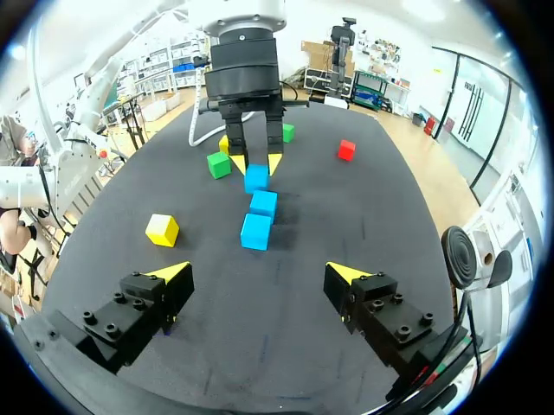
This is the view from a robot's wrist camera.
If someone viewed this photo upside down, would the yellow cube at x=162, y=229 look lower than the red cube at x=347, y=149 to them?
no
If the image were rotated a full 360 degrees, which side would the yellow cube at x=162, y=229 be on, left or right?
left
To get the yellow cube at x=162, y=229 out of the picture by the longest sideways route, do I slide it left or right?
right
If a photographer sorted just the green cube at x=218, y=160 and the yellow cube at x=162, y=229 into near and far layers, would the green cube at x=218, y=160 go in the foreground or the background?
the background
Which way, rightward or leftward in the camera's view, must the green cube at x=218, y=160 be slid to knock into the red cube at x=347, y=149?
rightward
